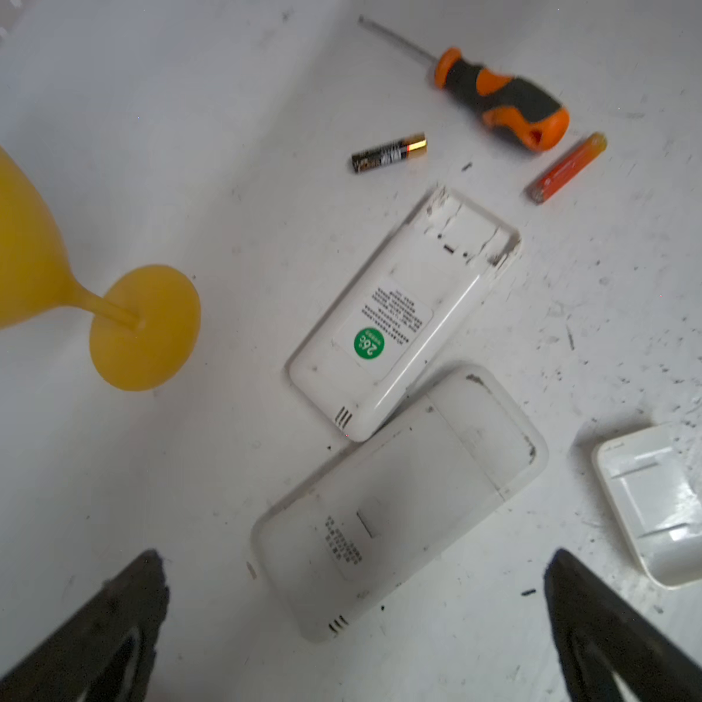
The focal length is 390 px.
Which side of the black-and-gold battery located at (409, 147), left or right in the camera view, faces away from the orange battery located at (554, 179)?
left
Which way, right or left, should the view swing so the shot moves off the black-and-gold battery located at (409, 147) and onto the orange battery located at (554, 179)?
right
